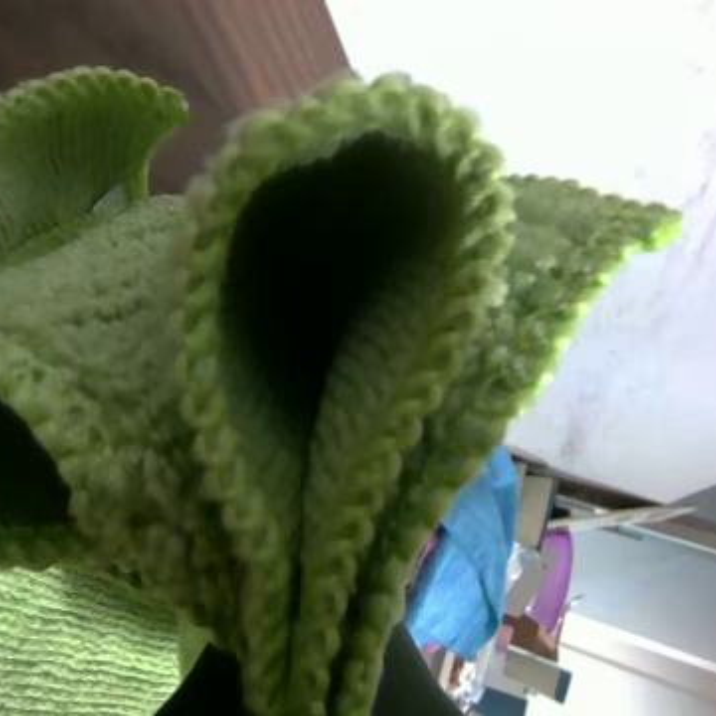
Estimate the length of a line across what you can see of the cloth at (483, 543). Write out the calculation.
Actual size ~ 20.7 cm
Endpoints: (442, 642), (515, 468)
Size in the image = sqrt((515 - 442)**2 + (642 - 468)**2) = 189 px
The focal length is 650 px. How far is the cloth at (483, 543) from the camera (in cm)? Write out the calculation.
Distance = focal length * actual size / size in the image = 650 * 20.7 / 189 = 71.2 cm
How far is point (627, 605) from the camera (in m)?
2.950
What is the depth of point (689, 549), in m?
2.899
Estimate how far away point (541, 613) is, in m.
1.855
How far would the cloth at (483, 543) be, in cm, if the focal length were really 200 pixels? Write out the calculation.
Distance = focal length * actual size / size in the image = 200 * 20.7 / 189 = 21.9 cm
